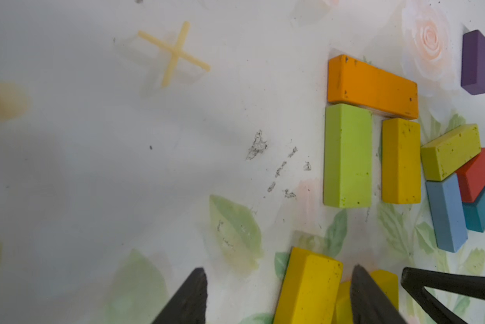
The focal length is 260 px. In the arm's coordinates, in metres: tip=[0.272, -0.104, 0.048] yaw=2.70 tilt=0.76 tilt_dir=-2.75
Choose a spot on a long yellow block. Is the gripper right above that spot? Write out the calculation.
Long yellow block: pixel (300, 313)
Going straight down, the gripper lands at: (234, 246)
Error right in the picture ≈ 0.031 m
Error up in the picture ≈ -0.034 m
Picture right, in the arm's axes = (cos(yaw), sin(yaw)) = (cos(2.70), sin(2.70)) = (-0.904, 0.427)
Picture up, in the arm's axes = (-sin(yaw), cos(yaw)) = (-0.427, -0.904)
Move = error right * picture right + error up * picture up = 0.031 * (-0.904, 0.427) + (-0.034) * (-0.427, -0.904) = (-0.014, 0.044) m
New position = tip + move = (0.272, -0.104) + (-0.014, 0.044) = (0.258, -0.060) m
Distance to move = sqrt((-0.014)^2 + 0.044^2) = 0.046 m
Lined up (within 0.02 m)? 0.046 >= 0.02, so no
